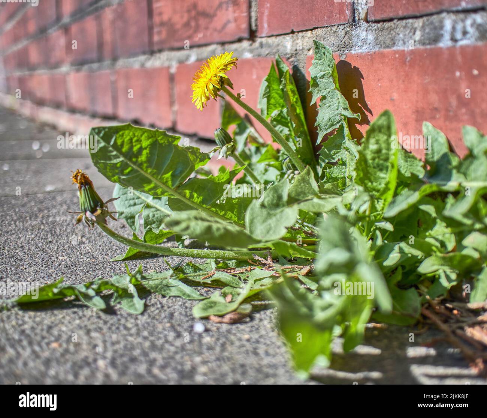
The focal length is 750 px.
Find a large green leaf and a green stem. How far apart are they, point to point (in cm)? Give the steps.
Large green leaf: pixel (154, 165), depth: about 39.9 cm
Green stem: pixel (184, 251), depth: about 40.1 cm
Offset in the image plane: about 4.8 cm
Depth offset = 40.1 - 39.9 = 0.2 cm
Total distance = sqrt(offset in the image plane^2 + depth offset^2) = sqrt(4.8^2 + 0.2^2) = 4.8 cm
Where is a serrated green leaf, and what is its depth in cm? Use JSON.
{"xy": [327, 93], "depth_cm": 42.5}
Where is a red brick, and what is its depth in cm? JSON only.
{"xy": [212, 112], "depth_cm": 60.2}
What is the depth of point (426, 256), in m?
0.36
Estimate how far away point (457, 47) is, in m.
0.37
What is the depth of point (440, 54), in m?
0.38
